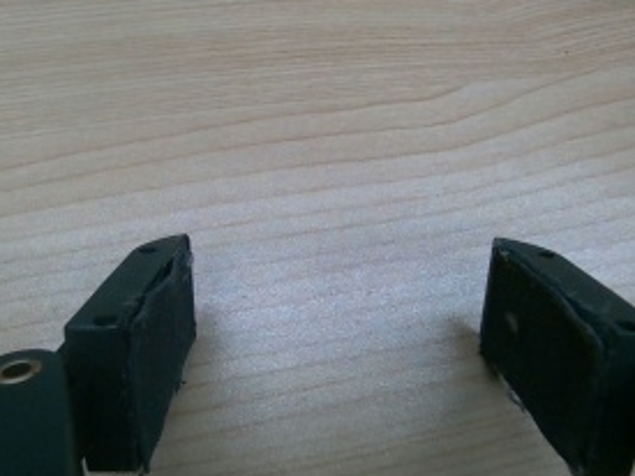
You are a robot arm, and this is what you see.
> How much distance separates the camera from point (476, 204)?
12.6 cm.
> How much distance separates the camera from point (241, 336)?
10.5 cm.
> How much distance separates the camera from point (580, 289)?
7.4 cm.
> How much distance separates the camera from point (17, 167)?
12.3 cm.
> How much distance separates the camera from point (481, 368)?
10.5 cm.
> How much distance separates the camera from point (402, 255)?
11.7 cm.
